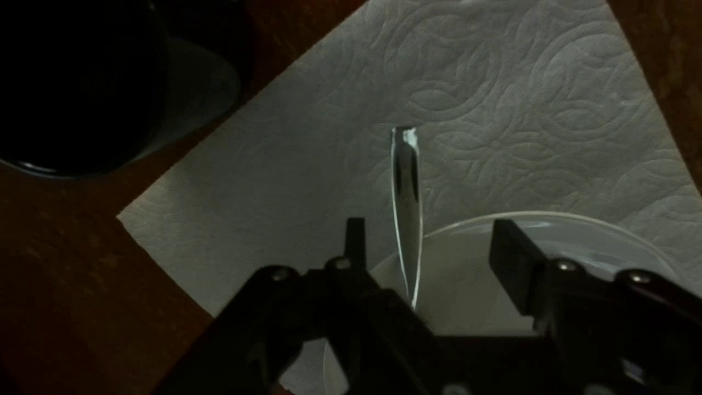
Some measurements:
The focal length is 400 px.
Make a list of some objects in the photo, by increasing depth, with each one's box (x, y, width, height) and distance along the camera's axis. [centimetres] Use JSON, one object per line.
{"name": "black mug", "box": [0, 0, 252, 178], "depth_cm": 12.6}
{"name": "white paper towel", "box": [119, 0, 583, 314], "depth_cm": 20.6}
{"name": "white bowl", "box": [324, 212, 360, 183], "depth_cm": 24.0}

